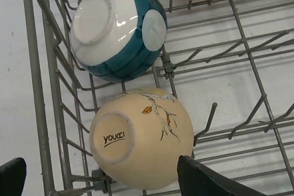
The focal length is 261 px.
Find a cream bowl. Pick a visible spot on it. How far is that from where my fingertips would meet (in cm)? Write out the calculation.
Where the fingertips would meet: pixel (102, 160), depth ≈ 14.8 cm
Cream bowl: pixel (145, 138), depth ≈ 22.0 cm
Ahead = object depth − fingertip depth = 22.0 − 14.8 = 7.2 cm
Right of the fingertips ≈ 3.2 cm
Down from the fingertips ≈ -0.6 cm
Straight-line distance = √(ahead² + right² + down²) = √(7.2² + 3.2² + (-0.6)²) = 7.9 cm
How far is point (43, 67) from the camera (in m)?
0.381
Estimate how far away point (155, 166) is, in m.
0.229
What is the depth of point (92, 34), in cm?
26.0
